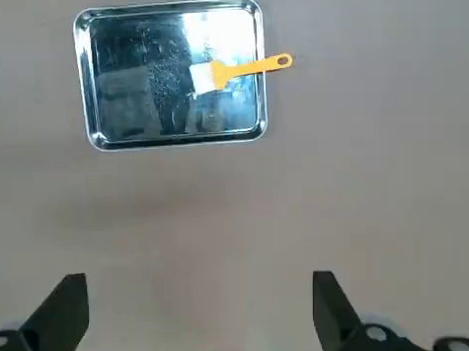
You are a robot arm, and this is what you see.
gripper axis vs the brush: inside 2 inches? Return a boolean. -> false
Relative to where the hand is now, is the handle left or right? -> Right, no doubt.
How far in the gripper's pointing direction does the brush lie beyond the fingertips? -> Around 16.6 inches to go.
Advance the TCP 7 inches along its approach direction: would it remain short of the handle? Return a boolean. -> true
